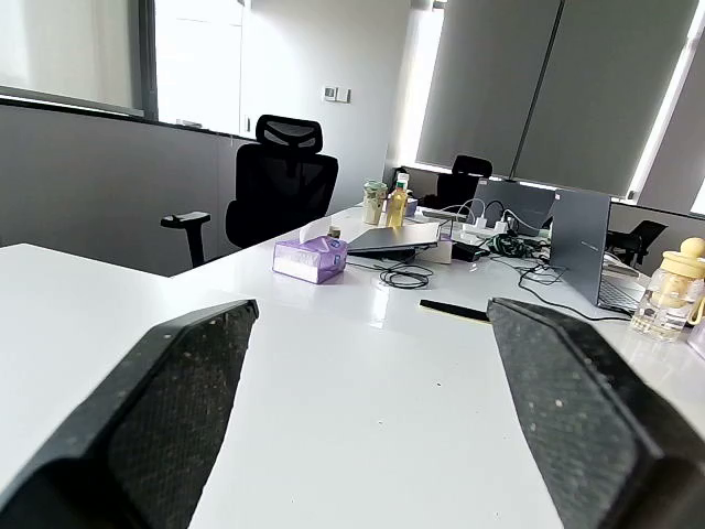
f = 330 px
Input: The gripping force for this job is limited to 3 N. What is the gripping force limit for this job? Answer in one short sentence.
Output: The gripping force limit is 3 N.
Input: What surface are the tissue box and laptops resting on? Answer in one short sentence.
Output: They are on a glossy white table.
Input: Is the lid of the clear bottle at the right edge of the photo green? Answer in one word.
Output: Yellow.
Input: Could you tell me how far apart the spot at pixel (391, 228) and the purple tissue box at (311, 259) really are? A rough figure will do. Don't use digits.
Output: Forty-seven centimetres
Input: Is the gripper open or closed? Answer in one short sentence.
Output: The gripper is open.
